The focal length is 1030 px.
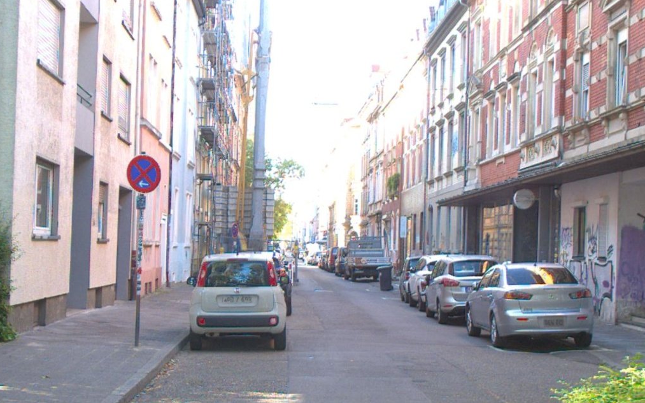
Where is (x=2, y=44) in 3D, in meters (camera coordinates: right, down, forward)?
(-4.90, -2.30, 15.54)

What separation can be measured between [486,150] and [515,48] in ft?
17.5

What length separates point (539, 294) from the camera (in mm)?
18359

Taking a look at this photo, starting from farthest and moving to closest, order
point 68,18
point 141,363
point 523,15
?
1. point 523,15
2. point 68,18
3. point 141,363

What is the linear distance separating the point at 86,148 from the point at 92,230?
1934 mm

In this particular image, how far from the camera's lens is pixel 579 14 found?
1119 inches

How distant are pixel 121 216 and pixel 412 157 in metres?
38.0

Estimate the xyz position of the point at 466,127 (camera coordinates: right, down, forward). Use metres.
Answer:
(6.14, -3.02, 44.56)

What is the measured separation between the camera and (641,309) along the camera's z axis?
24248 millimetres

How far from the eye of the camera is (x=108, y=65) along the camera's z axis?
24499mm

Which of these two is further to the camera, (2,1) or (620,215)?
(620,215)

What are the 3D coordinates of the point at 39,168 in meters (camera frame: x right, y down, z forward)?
(-5.52, -0.62, 19.83)

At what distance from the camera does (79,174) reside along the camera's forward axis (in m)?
22.4

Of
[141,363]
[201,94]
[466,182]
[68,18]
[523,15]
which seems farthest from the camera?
[201,94]

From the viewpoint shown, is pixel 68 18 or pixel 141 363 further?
pixel 68 18

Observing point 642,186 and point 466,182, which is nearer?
point 642,186

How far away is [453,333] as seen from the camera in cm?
2136

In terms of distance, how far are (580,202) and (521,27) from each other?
32.3 feet

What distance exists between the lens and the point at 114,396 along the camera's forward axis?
1037cm

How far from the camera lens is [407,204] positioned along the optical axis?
65256 millimetres

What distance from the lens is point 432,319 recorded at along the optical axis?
25.7 meters

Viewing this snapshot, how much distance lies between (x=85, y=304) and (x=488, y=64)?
22.5 metres

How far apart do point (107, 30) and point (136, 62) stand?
4.86m
